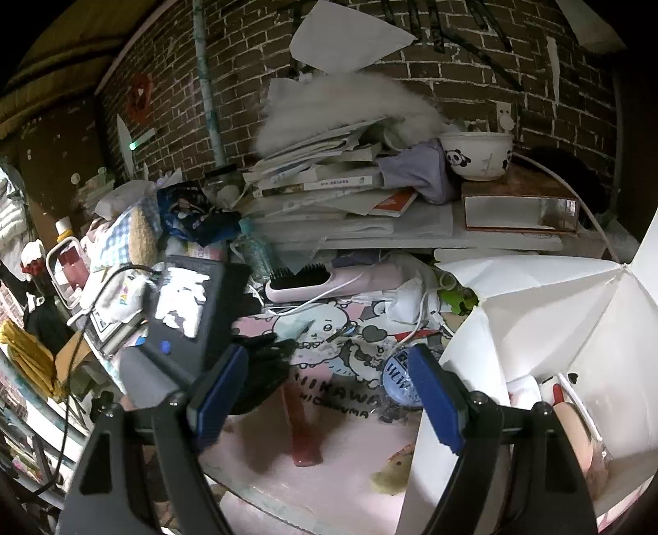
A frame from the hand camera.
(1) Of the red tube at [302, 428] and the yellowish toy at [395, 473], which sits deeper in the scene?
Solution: The red tube.
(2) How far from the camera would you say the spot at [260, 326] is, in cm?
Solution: Approximately 31.7 cm.
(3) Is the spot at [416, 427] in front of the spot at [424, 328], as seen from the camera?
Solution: Yes.
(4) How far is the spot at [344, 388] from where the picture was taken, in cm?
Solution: Approximately 23.1 cm.
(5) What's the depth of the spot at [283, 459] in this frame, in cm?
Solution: Approximately 17.1 cm.
